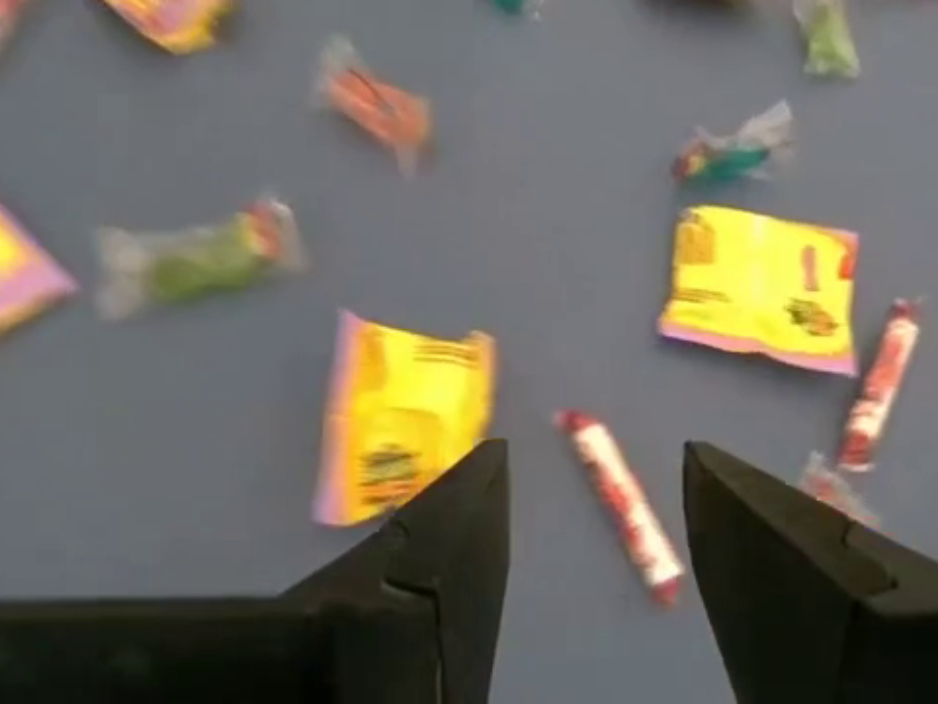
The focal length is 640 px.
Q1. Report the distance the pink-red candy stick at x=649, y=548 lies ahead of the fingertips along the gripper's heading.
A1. approximately 0.091 meters

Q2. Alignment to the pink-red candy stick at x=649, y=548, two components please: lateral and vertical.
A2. right 0.028 meters and down 0.087 meters

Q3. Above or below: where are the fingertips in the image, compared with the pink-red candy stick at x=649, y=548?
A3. above

